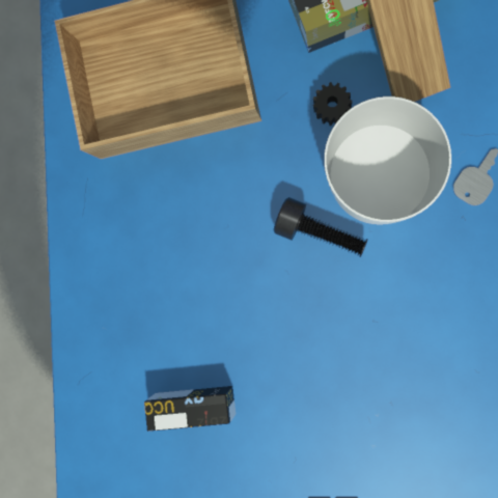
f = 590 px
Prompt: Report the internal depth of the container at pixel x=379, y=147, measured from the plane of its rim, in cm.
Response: 6.6 centimetres

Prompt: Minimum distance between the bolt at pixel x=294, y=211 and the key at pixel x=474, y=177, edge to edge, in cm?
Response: 7.7 centimetres

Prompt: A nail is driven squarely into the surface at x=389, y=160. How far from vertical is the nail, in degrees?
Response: 0 degrees

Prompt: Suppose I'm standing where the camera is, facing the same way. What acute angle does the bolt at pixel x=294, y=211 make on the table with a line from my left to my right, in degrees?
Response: 22 degrees

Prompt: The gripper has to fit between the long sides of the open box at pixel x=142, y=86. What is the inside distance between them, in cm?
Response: 9.5 centimetres

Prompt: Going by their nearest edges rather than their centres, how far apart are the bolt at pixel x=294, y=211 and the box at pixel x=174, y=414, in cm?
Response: 12.5 centimetres

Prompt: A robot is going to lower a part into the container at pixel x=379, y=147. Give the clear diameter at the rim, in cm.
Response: 8.2 centimetres

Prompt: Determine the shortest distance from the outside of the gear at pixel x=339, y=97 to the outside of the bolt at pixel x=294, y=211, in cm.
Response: 6.5 centimetres

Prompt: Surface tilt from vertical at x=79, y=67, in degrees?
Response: 0 degrees

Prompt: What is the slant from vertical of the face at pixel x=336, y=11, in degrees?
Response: 89 degrees

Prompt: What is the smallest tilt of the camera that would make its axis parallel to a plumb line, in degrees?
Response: 8 degrees

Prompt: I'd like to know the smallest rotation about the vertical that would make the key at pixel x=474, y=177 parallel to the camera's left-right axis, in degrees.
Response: 56 degrees

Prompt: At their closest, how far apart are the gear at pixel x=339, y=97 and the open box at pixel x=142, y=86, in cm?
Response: 4.2 centimetres

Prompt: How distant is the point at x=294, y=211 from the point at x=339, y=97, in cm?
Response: 9.6 centimetres

